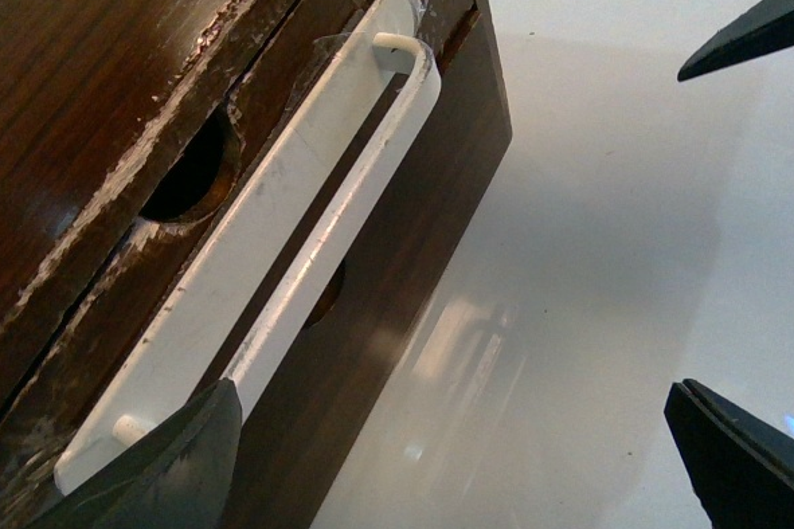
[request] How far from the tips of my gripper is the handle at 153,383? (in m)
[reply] approx. 0.099 m
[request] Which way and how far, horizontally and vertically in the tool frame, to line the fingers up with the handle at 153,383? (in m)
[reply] left by 0.081 m, down by 0.034 m
